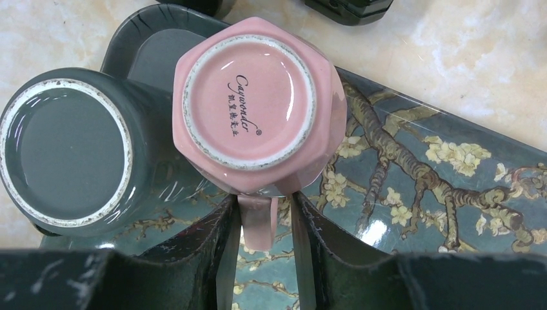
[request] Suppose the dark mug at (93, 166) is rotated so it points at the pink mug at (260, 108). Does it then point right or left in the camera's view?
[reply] right
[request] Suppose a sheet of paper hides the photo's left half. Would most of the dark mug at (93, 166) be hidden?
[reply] yes
